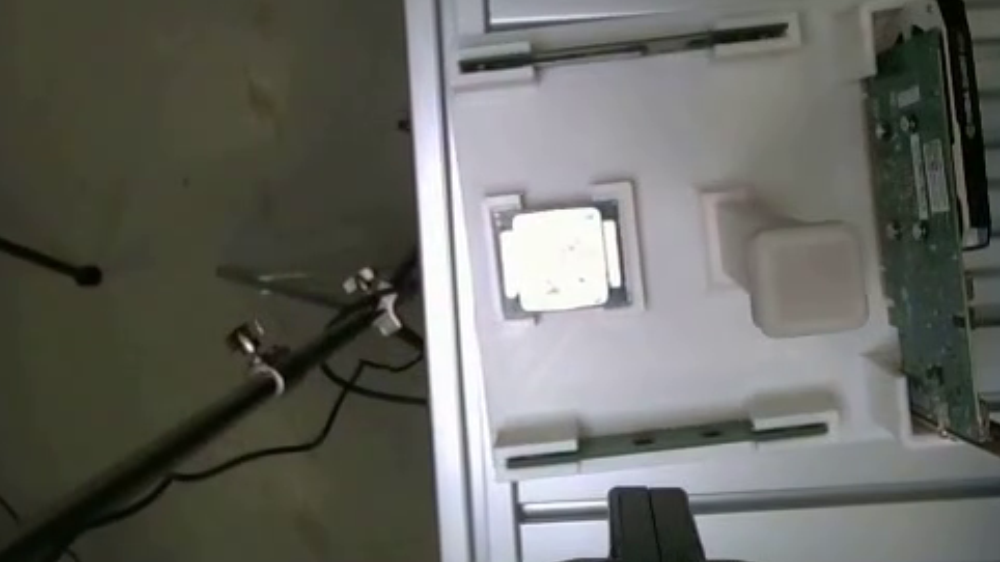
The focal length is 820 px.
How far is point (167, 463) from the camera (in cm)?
40.0
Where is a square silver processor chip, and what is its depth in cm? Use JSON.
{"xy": [559, 256], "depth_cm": 34.6}
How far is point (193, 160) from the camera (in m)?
1.256
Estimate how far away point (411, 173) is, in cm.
123.0
